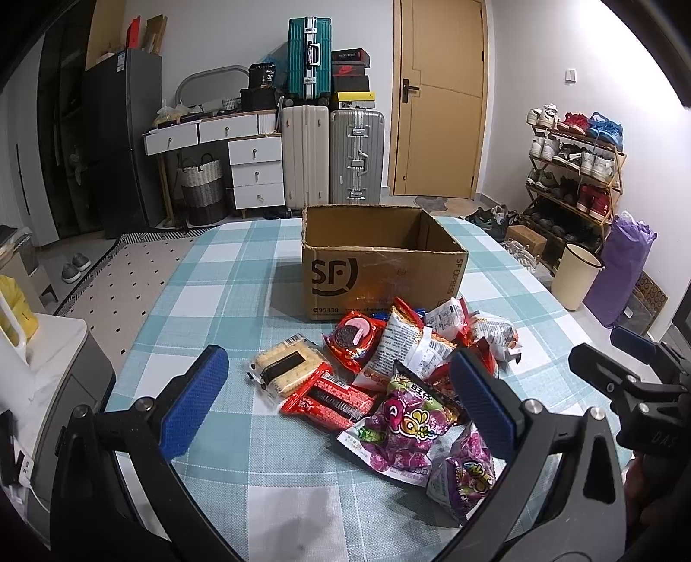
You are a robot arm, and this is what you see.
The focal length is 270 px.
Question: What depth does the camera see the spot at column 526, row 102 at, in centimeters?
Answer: About 154.0 centimeters.

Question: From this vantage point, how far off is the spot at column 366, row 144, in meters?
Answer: The camera is 1.606 meters from the spot at column 366, row 144.

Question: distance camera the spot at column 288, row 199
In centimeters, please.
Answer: I'd estimate 177.9 centimeters.

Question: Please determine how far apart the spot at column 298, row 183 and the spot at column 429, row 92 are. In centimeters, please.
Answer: Somewhere around 151.1 centimeters.

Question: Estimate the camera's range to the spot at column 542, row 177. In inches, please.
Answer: Roughly 52.6 inches from the viewpoint.

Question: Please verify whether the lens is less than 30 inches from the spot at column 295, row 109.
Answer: No.

